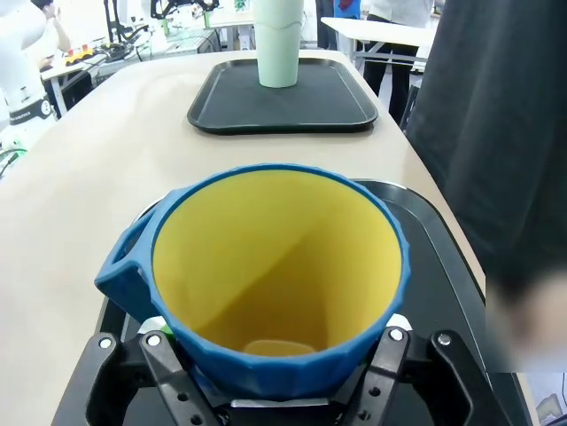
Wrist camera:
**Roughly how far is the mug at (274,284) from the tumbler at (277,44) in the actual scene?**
441 millimeters

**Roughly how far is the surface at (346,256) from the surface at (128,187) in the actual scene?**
273 millimeters

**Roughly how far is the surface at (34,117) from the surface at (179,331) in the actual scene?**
825 millimeters

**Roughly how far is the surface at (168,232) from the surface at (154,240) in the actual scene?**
11 millimeters

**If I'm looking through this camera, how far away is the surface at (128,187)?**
318 millimeters

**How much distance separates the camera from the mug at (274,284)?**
160 millimeters

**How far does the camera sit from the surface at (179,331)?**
78 millimeters

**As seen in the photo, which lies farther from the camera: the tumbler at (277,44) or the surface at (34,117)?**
the surface at (34,117)

